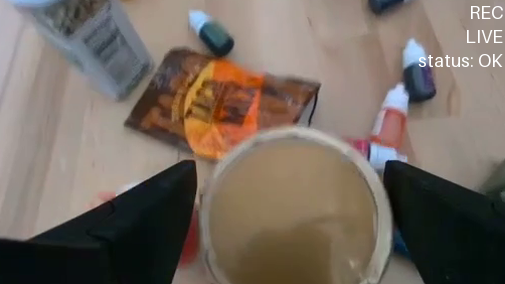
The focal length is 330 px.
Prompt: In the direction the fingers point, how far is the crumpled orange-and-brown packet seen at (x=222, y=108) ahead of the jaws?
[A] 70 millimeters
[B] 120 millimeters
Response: B

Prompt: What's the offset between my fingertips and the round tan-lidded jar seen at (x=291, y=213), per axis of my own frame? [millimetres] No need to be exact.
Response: 2 millimeters left, 2 millimeters down and 18 millimeters back

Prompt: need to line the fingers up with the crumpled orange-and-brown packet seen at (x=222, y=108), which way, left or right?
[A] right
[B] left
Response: B

